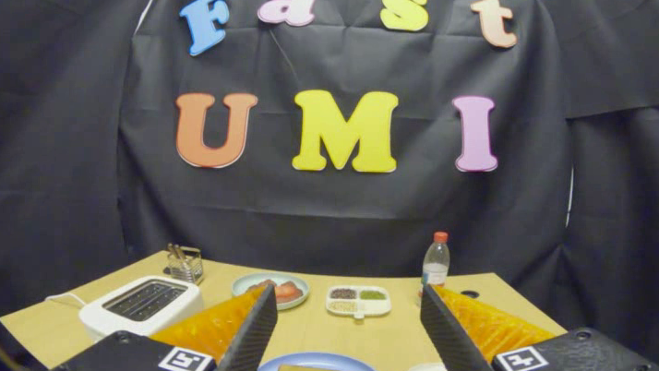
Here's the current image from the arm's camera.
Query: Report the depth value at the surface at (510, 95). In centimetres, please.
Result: 91.8 centimetres
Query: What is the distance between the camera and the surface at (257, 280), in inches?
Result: 31.5 inches
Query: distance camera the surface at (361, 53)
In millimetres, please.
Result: 988 millimetres
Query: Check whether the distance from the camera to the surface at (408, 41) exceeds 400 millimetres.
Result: Yes
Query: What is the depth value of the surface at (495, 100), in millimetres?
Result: 937 millimetres
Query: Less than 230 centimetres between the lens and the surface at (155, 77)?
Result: Yes
